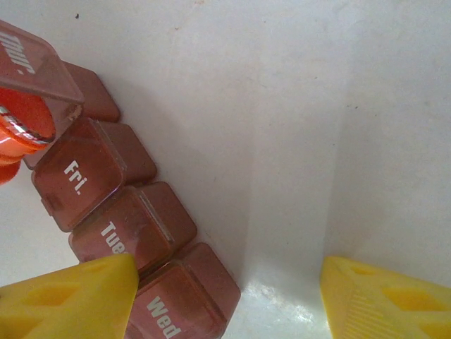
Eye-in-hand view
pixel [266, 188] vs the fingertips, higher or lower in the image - higher
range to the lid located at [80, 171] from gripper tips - 6.1 centimetres
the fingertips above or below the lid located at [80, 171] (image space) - below
